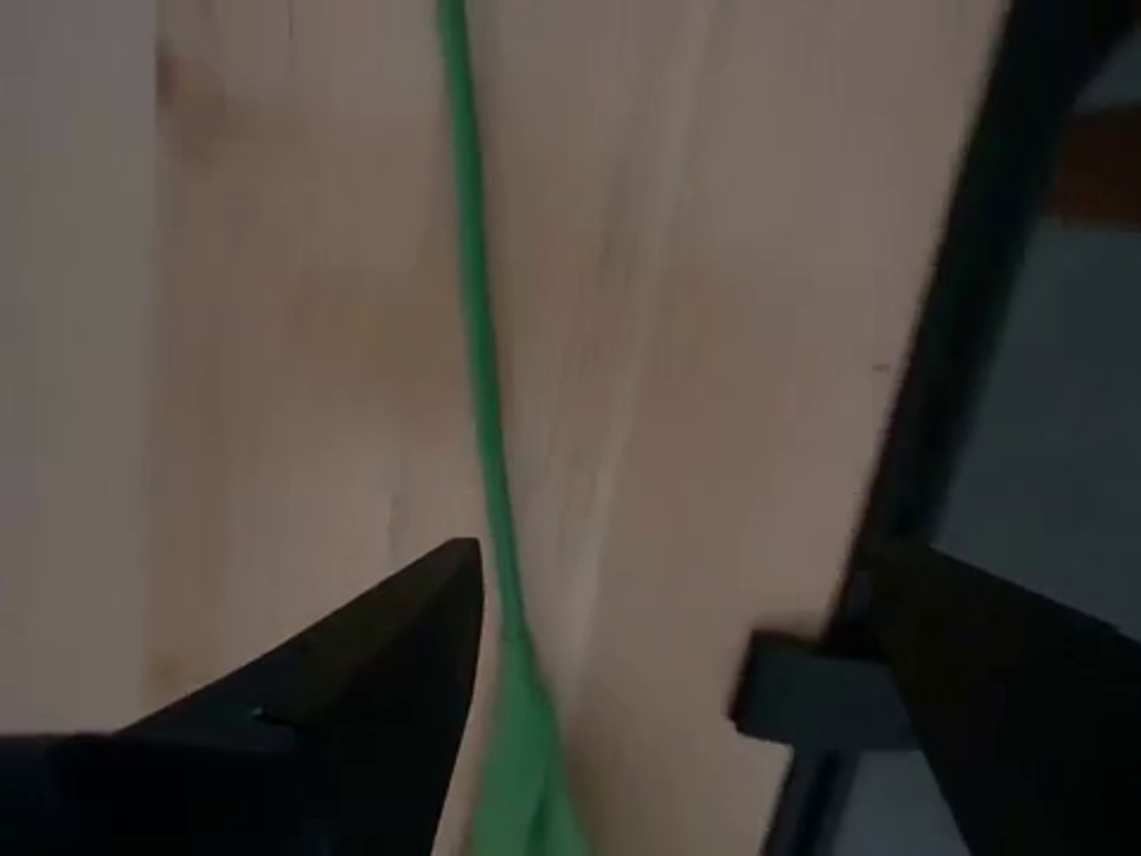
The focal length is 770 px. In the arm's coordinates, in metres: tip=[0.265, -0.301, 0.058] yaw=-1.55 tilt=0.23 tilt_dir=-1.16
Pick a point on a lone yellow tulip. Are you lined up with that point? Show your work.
Lone yellow tulip: at (490, 448)
Going straight down, the gripper lands at: (606, 459)
Offset right in the image ≈ -0.024 m
Offset up in the image ≈ 0.003 m
Image right, in the arm's axes = (cos(yaw), sin(yaw)) = (cos(-1.55), sin(-1.55)) = (0.021, -1.000)
Image up, in the arm's axes = (-sin(yaw), cos(yaw)) = (1.000, 0.021)
Move = offset right · image right + offset up · image up = -0.024 · (0.021, -1.000) + 0.003 · (1.000, 0.021) = (0.002, 0.024) m
Goal = tip + move = (0.265, -0.301) + (0.002, 0.024) = (0.267, -0.277) m
Length of the move = √(0.002² + 0.024²) = 0.024 m
Lined up (within 0.02 m)? 0.024 ≥ 0.02, so no
